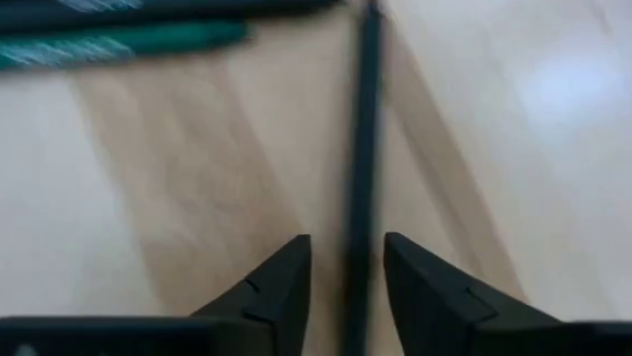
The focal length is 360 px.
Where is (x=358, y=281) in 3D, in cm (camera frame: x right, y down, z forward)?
(1.3, 3.2, 11.1)

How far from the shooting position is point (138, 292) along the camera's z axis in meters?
0.106

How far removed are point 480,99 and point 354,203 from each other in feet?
0.192

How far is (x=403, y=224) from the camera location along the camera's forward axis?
0.117 metres

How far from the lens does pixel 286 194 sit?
11.4cm

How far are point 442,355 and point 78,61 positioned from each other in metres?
0.127

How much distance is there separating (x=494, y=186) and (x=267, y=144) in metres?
0.078

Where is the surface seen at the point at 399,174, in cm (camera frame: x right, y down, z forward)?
(2.7, -0.1, 11.9)

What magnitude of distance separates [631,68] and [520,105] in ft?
0.158

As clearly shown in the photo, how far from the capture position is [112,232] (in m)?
0.107

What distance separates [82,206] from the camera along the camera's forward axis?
0.108 m

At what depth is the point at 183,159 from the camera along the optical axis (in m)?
0.112

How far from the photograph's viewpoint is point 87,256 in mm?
106

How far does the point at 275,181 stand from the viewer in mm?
114

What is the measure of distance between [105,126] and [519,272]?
5.60 inches

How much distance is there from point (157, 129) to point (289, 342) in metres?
0.078

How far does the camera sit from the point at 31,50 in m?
0.106

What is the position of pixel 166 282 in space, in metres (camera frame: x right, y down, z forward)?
(-0.045, 0.032, 0.107)
